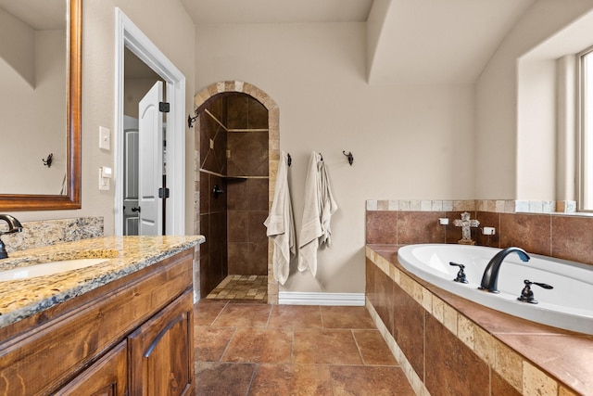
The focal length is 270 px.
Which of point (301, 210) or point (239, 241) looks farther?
point (239, 241)

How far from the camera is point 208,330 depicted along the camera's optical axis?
2018 mm

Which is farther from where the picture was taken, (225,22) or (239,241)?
(239,241)

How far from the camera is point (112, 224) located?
1464mm

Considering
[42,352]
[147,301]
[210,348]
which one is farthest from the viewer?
[210,348]

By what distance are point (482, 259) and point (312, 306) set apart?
55.1 inches

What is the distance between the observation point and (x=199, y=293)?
2555mm

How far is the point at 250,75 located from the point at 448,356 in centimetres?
252

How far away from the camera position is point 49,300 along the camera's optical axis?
1.57ft

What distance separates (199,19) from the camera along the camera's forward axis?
98.6 inches

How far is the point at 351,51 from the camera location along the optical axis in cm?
251

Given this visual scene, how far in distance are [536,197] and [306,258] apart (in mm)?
1759

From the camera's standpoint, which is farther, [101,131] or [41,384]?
[101,131]

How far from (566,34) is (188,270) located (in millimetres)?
2526

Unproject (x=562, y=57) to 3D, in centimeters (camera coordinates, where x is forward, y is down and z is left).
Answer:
(186, -95, -181)

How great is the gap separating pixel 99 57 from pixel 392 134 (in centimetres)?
217

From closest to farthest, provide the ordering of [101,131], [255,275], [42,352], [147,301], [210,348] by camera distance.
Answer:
[42,352] < [147,301] < [101,131] < [210,348] < [255,275]

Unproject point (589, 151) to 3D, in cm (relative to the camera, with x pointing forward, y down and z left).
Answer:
(179, -30, -191)

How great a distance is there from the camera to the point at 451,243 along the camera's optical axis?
246 cm

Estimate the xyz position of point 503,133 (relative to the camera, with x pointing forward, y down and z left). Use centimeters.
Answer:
(211, -50, -160)

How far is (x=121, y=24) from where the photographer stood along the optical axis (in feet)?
5.07

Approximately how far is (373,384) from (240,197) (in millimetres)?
2642

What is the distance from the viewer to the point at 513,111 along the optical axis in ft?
6.60
